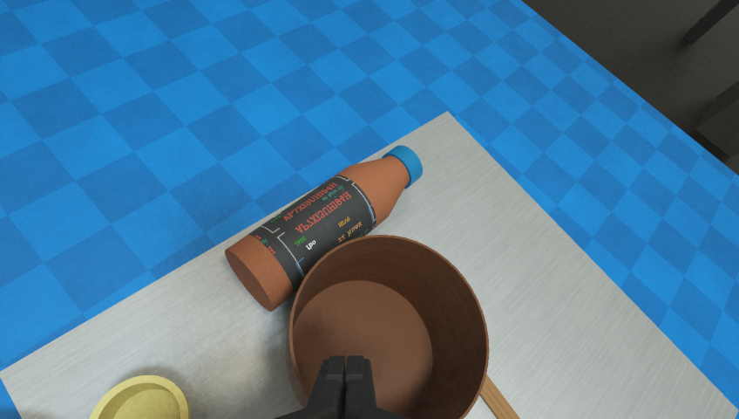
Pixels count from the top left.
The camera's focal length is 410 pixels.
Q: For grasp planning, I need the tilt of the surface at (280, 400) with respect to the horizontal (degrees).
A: 0
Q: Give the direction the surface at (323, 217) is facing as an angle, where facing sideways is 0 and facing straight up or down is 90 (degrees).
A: 84
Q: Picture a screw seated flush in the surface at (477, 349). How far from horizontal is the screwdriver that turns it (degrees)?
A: 1
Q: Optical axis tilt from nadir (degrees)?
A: 31
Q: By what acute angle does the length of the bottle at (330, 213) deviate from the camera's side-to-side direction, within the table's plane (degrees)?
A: 44
